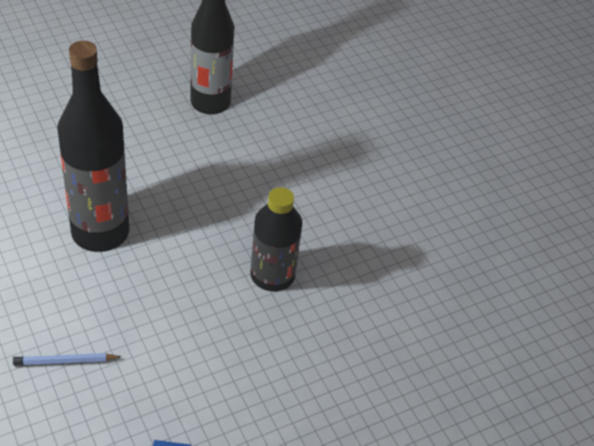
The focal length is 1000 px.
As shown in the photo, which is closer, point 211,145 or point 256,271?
point 256,271

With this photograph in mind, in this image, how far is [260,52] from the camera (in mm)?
1554

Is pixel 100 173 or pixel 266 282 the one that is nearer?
pixel 100 173

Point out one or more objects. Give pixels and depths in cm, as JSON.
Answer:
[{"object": "bottle", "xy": [93, 158], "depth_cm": 114.1}, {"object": "pencil", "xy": [62, 359], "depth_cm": 115.2}]

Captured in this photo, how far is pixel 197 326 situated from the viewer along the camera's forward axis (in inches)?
47.62

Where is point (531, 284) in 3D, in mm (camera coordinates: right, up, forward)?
(303, -80, 1298)

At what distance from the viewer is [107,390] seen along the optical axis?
1141 mm

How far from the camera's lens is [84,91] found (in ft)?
3.58

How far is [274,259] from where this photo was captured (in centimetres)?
120.5

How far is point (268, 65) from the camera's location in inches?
60.45

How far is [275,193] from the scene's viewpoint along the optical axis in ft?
3.82

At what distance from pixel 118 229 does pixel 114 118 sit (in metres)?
0.17

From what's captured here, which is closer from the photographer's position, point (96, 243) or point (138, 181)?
point (96, 243)

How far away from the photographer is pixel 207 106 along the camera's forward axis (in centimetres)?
144.1

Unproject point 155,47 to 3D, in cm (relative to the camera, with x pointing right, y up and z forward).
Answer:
(-21.9, 27.1, 154.0)

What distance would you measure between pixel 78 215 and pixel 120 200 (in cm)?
5.5

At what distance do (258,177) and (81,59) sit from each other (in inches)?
15.06

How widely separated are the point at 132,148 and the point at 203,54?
16.6 centimetres
